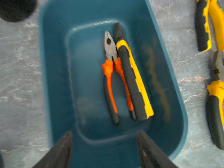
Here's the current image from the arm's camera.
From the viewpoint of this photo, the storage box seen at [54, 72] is 14 centimetres away.
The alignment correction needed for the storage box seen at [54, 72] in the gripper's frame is 7 centimetres to the left and 4 centimetres up.
